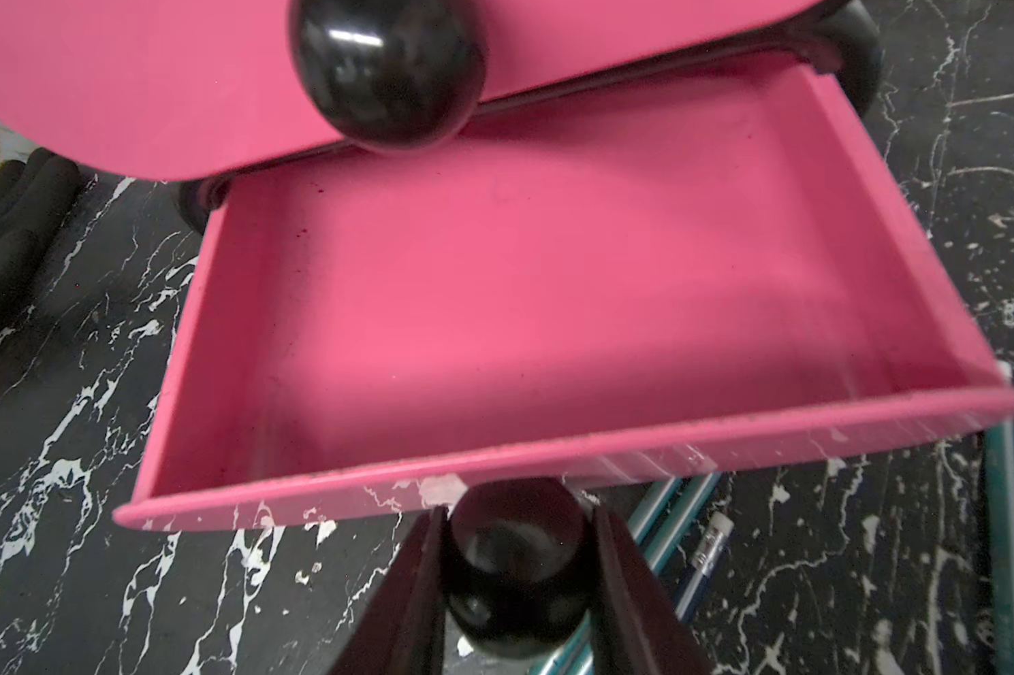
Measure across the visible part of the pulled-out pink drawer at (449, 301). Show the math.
Real size ≈ 17.5 cm
Endpoints: (177, 338), (925, 238)
Size in the image = √((925 − 177)² + (338 − 238)²) = 755 px
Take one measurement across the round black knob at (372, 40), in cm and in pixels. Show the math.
Real size ≈ 3.0 cm
Endpoints: (294, 59), (478, 15)
Size in the image = √((478 − 294)² + (59 − 15)²) = 189 px
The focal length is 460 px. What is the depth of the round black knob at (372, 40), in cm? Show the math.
Depth = focal length × real size / size in the image = 460 × 3.0 / 189 = 7.3 cm
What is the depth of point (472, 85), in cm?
7.8
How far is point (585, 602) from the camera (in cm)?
7.9
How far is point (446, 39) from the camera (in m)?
0.072
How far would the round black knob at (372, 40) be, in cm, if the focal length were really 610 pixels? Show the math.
Depth = focal length × real size / size in the image = 610 × 3.0 / 189 = 9.7 cm
